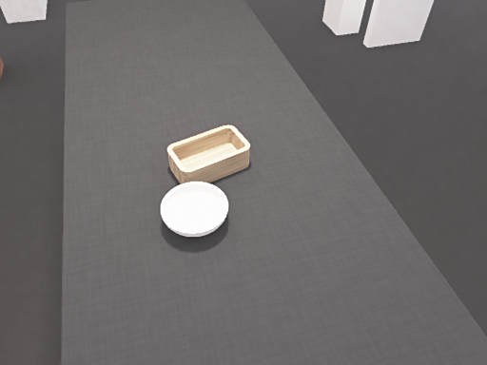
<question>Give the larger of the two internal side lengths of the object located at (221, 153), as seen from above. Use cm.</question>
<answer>11.4 centimeters</answer>
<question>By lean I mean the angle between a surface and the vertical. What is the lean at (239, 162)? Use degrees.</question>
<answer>0°</answer>
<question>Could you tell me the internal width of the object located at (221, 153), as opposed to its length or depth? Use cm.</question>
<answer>6.1 centimeters</answer>
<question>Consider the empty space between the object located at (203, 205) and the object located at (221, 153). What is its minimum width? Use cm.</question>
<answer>1.3 centimeters</answer>
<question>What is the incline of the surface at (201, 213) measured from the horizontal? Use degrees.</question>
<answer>0°</answer>
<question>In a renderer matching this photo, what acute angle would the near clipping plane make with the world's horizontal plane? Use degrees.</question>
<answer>44°</answer>
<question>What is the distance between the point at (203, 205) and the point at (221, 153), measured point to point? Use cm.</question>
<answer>12.5 centimeters</answer>
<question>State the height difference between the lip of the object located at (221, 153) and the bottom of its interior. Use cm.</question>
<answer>3.4 centimeters</answer>
